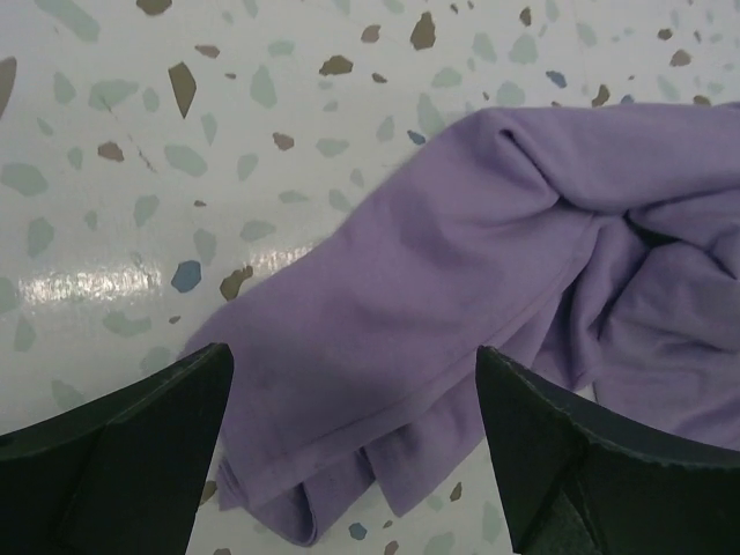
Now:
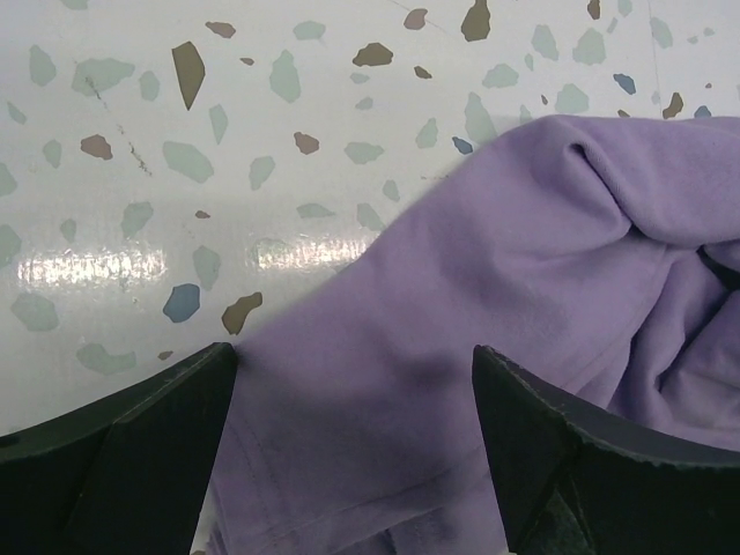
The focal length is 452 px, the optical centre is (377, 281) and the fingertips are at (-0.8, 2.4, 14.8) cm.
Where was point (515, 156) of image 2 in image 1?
[459, 144]
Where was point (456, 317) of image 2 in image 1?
[414, 276]
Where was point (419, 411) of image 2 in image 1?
[385, 351]
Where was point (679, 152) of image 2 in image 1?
[593, 133]
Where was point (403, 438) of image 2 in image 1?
[374, 373]
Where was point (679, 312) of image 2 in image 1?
[606, 268]
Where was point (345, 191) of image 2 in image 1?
[318, 179]
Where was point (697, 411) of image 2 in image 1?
[629, 351]
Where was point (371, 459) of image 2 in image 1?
[348, 394]
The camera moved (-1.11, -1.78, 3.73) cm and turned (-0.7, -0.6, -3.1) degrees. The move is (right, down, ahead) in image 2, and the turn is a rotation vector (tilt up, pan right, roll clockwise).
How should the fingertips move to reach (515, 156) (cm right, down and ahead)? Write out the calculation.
Match in image 1: (459, 144)
Lens distortion: small
Corrected for the turn = (459, 144) rotated by (0.7, 0.6, 3.1) degrees = (472, 142)
Disparity in x = 472 - 515 = -43 px
Pixels from centre = 472 - 377 = 95 px
Depth = (focal length * move right - pixels from centre * move ahead) / disparity = (452 * (-1.11) - 95 * 3.73) / (-43) = (-501.72 - 354.35) / (-43) = -856.07 / (-43) = 19.9 cm
Right of the camera = (x - centre x) * depth / focal length = (515 - 377) * 19.9 / 452 = 6.1 cm
Down from the camera = (y - centre y) * depth / focal length = (156 - 281) * 19.9 / 452 = -5.5 cm
Offset = (right, down, depth) - fingertips = (6.1, -5.5, 19.9) - (-0.8, 2.4, 14.8) = (6.9, -7.9, 5.1) cm
Would closing now pinch that exact spot? no
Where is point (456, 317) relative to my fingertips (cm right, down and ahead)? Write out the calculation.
Match in image 1: (414, 276)
Lens distortion: small
Corrected for the turn = (414, 276) rotated by (0.7, 0.6, 3.1) degrees = (419, 273)
Disparity in y = 273 - 317 = -44 px
Pixels from centre = 273 - 281 = -8 px
Depth = (focal length * move down - pixels from centre * move ahead) / disparity = (452 * (-1.78) - (-8) * 3.73) / (-44) = (-804.56 - (-29.84)) / (-44) = -774.72 / (-44) = 17.6 cm
Right of the camera = (x - centre x) * depth / focal length = (456 - 377) * 17.6 / 452 = 3.1 cm
Down from the camera = (y - centre y) * depth / focal length = (317 - 281) * 17.6 / 452 = 1.4 cm
Offset = (right, down, depth) - fingertips = (3.1, 1.4, 17.6) - (-0.8, 2.4, 14.8) = (3.9, -1.0, 2.8) cm
Would closing now pinch that exact spot? no
